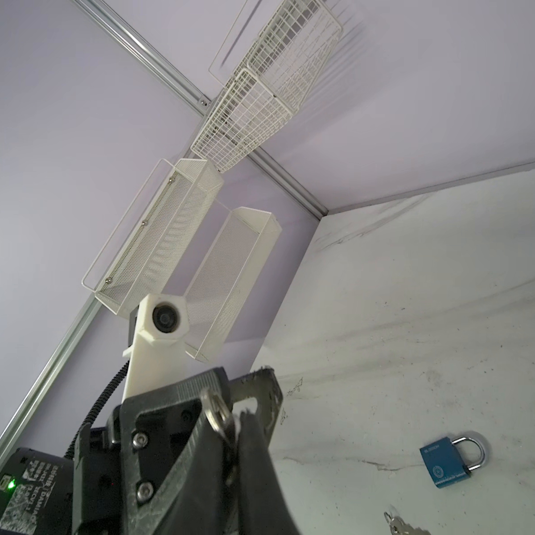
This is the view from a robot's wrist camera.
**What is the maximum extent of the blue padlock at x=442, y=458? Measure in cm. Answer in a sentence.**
The true length of the blue padlock at x=442, y=458, not its pixel size, is 6.0 cm.

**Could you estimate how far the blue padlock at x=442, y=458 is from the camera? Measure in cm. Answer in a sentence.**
The blue padlock at x=442, y=458 is at a depth of 32.7 cm.

